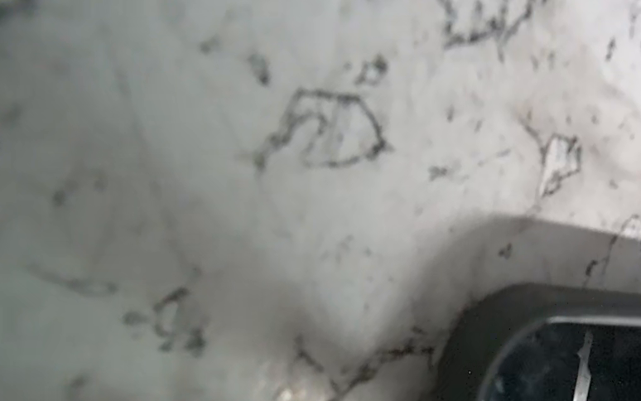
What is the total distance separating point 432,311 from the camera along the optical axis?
0.270 ft

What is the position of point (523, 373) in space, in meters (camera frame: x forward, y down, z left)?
(0.081, 0.026, -0.032)

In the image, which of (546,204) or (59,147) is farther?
(546,204)

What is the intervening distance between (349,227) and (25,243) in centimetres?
3.4

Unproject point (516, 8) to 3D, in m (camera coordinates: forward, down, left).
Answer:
(0.077, -0.025, -0.028)

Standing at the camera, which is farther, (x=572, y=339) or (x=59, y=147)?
(x=572, y=339)

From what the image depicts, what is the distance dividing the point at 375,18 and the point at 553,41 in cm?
2.9

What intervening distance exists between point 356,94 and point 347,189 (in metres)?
0.011

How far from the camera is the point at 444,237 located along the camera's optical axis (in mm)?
80

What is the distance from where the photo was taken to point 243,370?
0.242 feet

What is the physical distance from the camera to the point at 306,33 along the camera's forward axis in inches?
2.69

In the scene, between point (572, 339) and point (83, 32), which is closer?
point (83, 32)

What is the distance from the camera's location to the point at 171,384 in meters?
0.071

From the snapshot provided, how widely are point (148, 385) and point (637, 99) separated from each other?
0.279 ft

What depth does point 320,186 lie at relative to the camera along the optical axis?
72mm

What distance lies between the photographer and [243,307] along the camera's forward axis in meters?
0.072

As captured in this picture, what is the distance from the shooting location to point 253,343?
73mm

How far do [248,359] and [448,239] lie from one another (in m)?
0.032

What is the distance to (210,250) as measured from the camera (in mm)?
69

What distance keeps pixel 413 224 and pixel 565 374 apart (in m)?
0.037

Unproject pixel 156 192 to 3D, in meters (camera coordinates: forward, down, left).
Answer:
(0.066, 0.000, 0.016)
